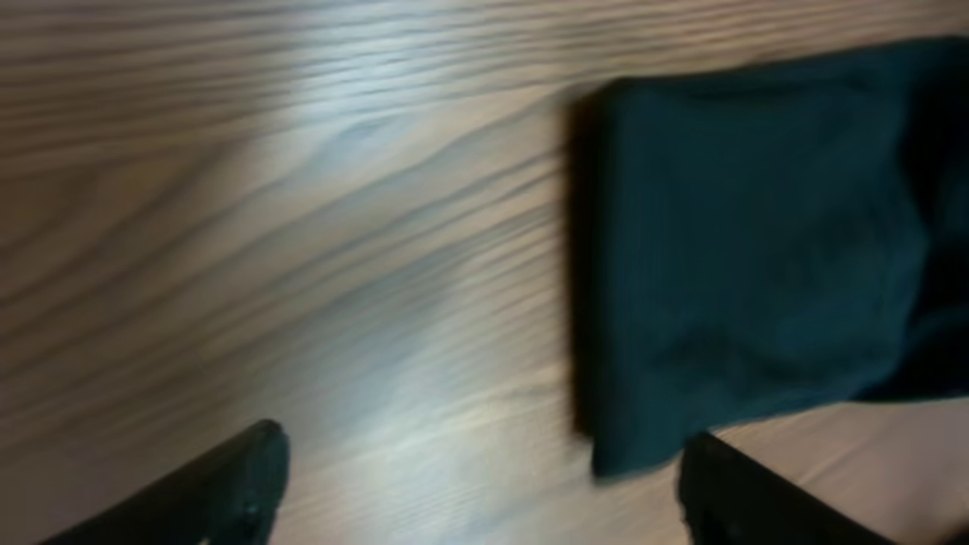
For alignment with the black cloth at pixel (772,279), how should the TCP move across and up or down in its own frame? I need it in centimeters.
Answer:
14.6 right and 4.0 down
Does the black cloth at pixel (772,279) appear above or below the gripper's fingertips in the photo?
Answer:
above
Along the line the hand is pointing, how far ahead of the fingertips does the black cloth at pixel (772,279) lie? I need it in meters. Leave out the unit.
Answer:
0.151
